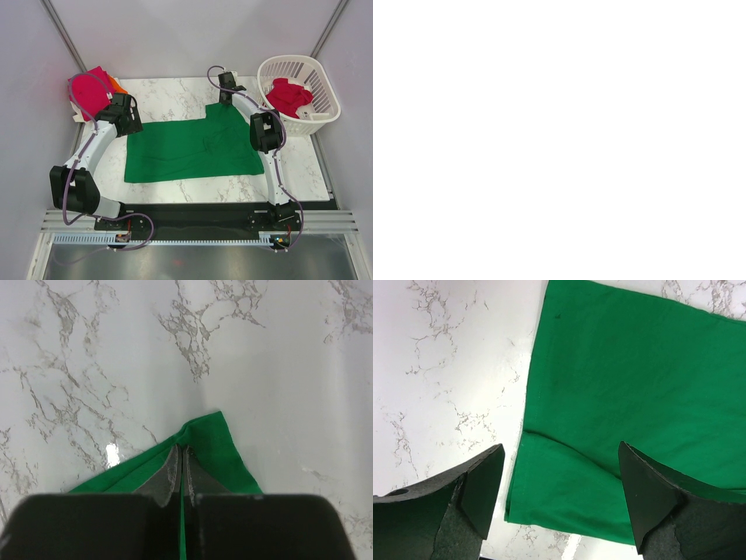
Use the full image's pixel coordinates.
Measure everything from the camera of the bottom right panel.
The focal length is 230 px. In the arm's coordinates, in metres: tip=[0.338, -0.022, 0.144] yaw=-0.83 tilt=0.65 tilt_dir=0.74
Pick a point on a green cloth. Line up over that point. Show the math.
Green cloth: pixel (606, 397)
Where the gripper would land: (562, 411)
Error right in the picture ≈ 0.052 m
Error up in the picture ≈ 0.017 m
Picture right, in the arm's axes = (cos(yaw), sin(yaw)) = (cos(-0.83), sin(-0.83)) = (0.675, -0.738)
Picture up, in the arm's axes = (-sin(yaw), cos(yaw)) = (0.738, 0.675)
Move = error right × picture right + error up × picture up = 0.052 × (0.675, -0.738) + 0.017 × (0.738, 0.675) = (0.048, -0.027) m
Goal = tip + move = (0.338, -0.022) + (0.048, -0.027) = (0.386, -0.049) m
Distance to move = √(0.048² + (-0.027)²) = 0.055 m
Lined up to begin with (within 0.02 m)? 0.055 ≥ 0.02, so no
